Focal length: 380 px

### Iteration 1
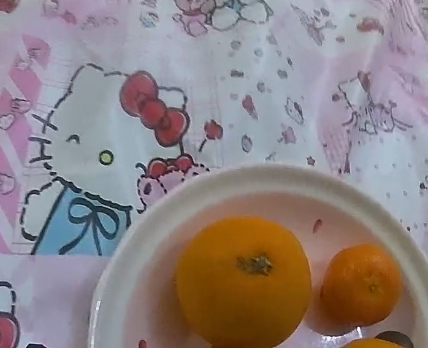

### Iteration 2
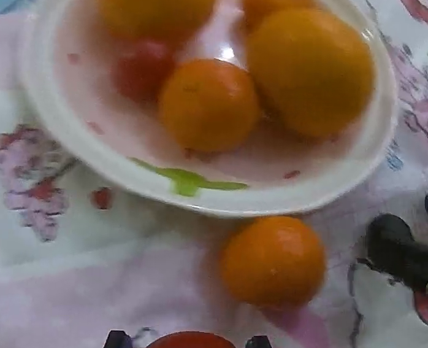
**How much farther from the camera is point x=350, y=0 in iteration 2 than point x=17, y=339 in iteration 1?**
76 mm.

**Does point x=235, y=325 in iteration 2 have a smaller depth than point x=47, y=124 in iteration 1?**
Yes.

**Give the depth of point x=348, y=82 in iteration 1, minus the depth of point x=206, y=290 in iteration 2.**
122 mm.

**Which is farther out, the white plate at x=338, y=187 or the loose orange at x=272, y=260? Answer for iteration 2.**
The white plate.

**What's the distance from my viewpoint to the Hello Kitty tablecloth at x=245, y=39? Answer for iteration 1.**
269 mm.

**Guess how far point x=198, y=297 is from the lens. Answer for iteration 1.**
150 mm.

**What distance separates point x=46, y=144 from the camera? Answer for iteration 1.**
203 mm.

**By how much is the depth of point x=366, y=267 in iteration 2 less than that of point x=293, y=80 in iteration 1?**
93 mm.

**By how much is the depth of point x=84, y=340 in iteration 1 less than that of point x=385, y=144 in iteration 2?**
23 mm.

